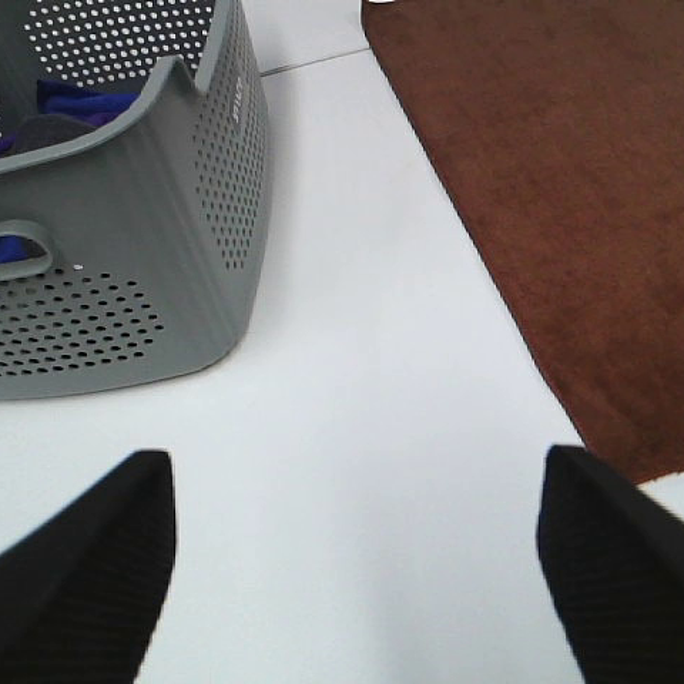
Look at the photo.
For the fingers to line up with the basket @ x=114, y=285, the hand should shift 4.9 inches to the left.
